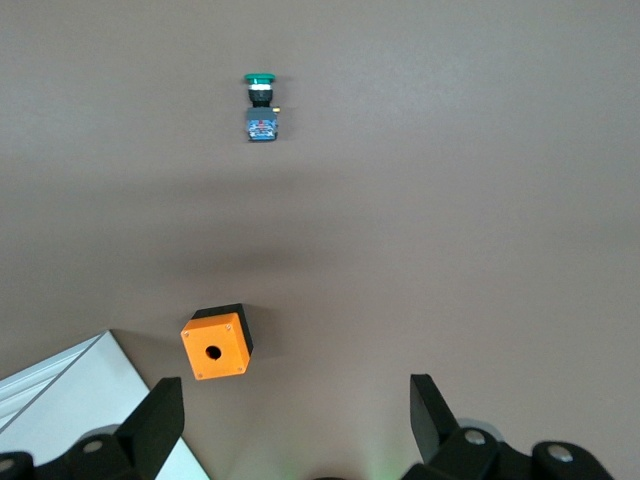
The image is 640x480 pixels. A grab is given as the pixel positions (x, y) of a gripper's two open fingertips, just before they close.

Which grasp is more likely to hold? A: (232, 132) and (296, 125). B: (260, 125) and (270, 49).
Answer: A

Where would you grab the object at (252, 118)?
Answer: [[242, 108], [287, 108]]

